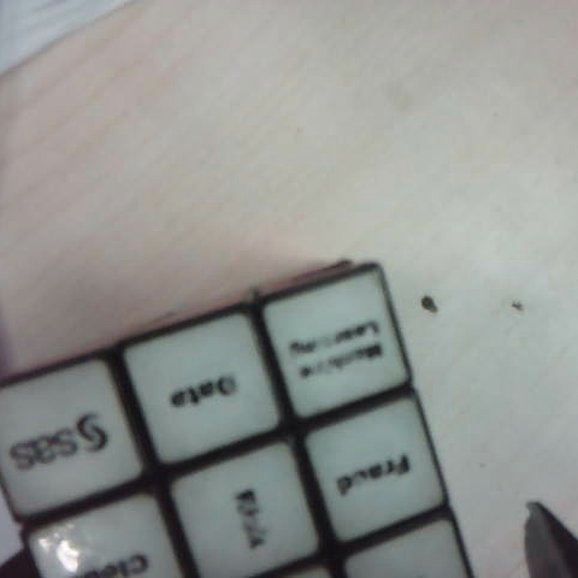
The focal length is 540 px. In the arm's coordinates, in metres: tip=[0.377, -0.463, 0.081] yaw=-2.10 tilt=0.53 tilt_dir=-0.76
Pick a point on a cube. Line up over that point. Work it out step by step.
Cube: pixel (372, 460)
Spot straight below the gripper: (312, 509)
Gap right in the picture ≈ 0.008 m
Gap up in the picture ≈ 0.013 m
Picture right, in the arm's axes = (cos(yaw), sin(yaw)) = (cos(-2.10), sin(-2.10)) = (-0.505, -0.863)
Picture up, in the arm's axes = (-sin(yaw), cos(yaw)) = (0.863, -0.505)
Move = gap right × picture right + gap up × picture up = 0.008 × (-0.505, -0.863) + 0.013 × (0.863, -0.505) = (0.007, -0.013) m
New position = tip + move = (0.377, -0.463) + (0.007, -0.013) = (0.384, -0.476) m
Length of the move = √(0.007² + (-0.013)²) = 0.015 m
Lined up to begin with (within 0.02 m)? 0.015 < 0.02, so yes
